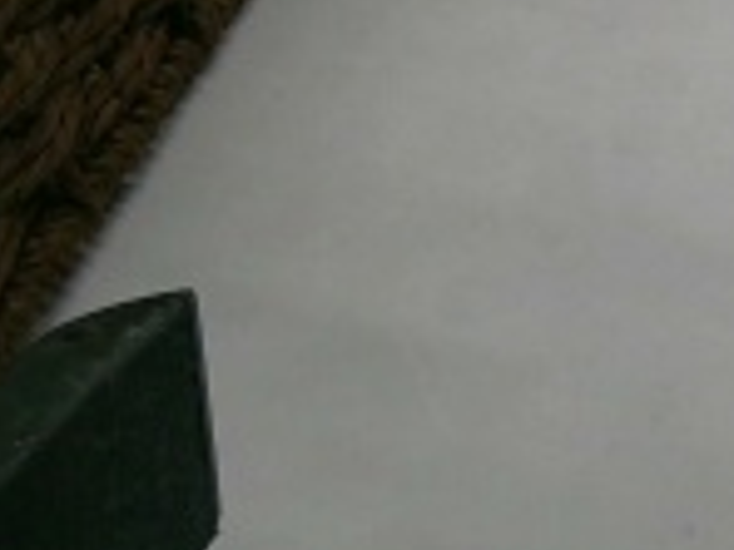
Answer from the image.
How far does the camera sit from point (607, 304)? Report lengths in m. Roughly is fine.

0.17 m

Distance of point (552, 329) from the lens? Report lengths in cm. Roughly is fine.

17 cm

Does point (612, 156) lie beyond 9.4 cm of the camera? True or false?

true

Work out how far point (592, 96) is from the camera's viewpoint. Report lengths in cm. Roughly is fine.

21 cm

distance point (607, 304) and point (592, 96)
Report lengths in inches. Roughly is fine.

2 in

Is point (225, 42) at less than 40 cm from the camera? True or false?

true

